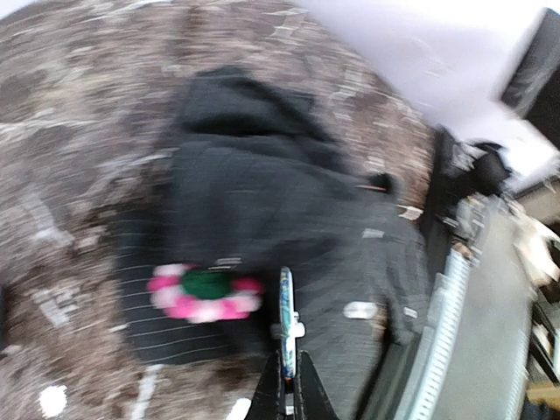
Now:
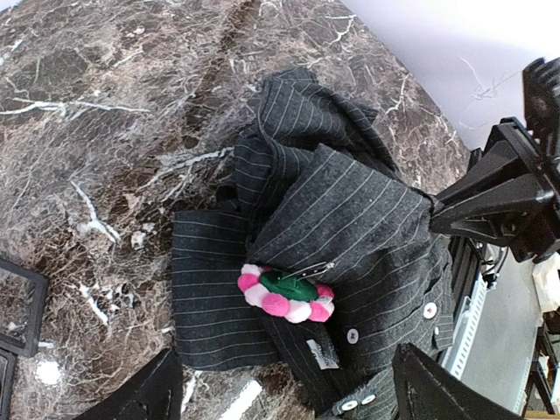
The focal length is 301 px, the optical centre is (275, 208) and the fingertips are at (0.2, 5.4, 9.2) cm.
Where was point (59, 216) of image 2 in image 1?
[19, 226]
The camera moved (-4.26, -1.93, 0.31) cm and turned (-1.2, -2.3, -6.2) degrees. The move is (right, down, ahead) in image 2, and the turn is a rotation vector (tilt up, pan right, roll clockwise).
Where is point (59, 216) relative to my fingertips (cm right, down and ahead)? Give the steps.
Same point in image 1: (19, 226)
Lens distortion: too large to triangulate
Depth by eye: about 21.5 cm
Right of the camera: about -18.7 cm
Down from the camera: about 0.7 cm
From the fingertips = (right, down, depth) - fingertips = (-18.7, 0.7, 21.5) - (0.2, 5.4, 9.2) = (-18.9, -4.7, 12.3) cm
Between the fingers? no
